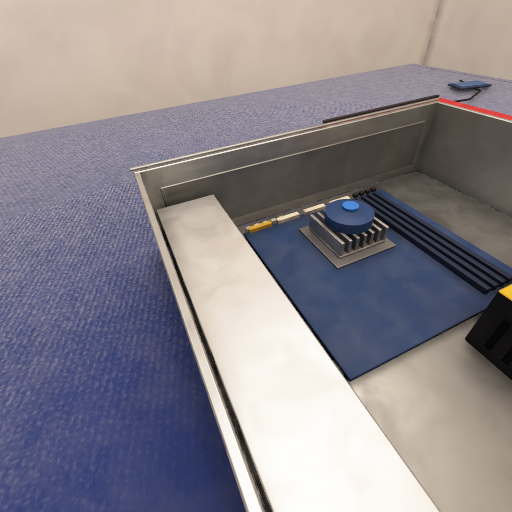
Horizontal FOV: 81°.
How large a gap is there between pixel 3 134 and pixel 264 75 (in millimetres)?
1185

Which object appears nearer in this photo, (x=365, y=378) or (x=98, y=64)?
(x=365, y=378)

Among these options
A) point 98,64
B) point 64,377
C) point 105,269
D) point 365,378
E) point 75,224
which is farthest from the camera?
point 98,64

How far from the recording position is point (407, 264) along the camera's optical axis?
43.4 cm

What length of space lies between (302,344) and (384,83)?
143.2 centimetres

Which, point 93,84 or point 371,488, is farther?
point 93,84

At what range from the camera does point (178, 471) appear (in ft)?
0.923

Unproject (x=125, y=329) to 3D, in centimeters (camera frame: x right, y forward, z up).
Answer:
(-17.7, 40.7, -10.0)

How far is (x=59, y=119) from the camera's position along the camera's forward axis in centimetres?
126.7

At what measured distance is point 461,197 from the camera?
573mm

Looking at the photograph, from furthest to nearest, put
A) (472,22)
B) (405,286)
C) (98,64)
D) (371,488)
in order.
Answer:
1. (472,22)
2. (98,64)
3. (405,286)
4. (371,488)

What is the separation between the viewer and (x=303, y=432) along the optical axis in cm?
21.0

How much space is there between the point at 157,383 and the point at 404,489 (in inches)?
10.33

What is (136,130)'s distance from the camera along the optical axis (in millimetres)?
1029

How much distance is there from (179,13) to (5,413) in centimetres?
147.2

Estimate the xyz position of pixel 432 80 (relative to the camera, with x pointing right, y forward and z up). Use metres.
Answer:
(0.764, 1.296, 0.760)

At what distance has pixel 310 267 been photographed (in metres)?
0.441

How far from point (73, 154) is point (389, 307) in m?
0.958

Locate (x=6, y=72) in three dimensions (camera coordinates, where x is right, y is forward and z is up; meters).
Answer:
(-0.932, 1.118, 0.685)

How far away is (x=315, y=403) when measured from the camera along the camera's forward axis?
224 mm

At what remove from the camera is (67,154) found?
2.952 ft

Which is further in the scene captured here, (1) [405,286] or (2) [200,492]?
(1) [405,286]

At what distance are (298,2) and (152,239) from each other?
1461mm
